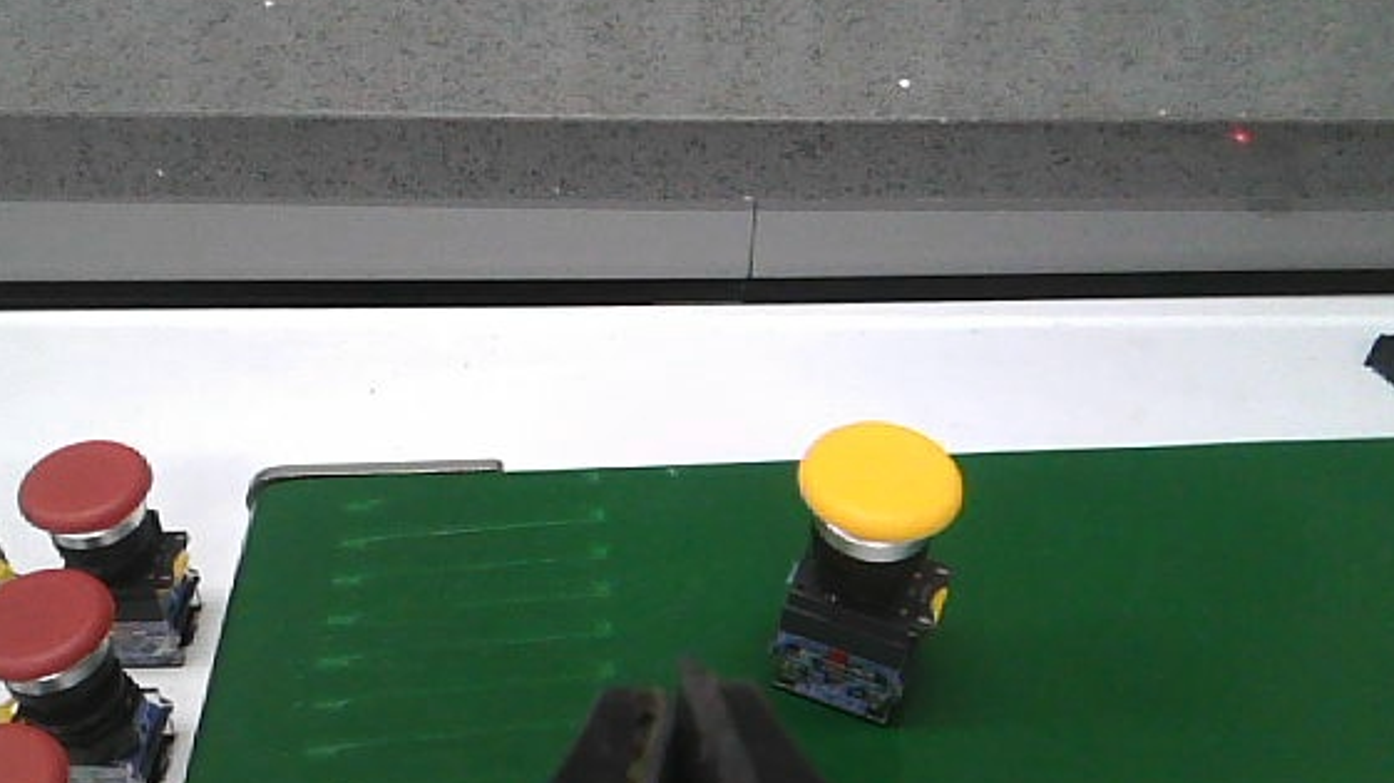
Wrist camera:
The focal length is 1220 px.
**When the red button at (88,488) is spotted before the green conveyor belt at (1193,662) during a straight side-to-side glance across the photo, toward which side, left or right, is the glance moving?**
right

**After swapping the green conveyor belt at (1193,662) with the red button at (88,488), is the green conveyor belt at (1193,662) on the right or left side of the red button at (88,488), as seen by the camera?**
left

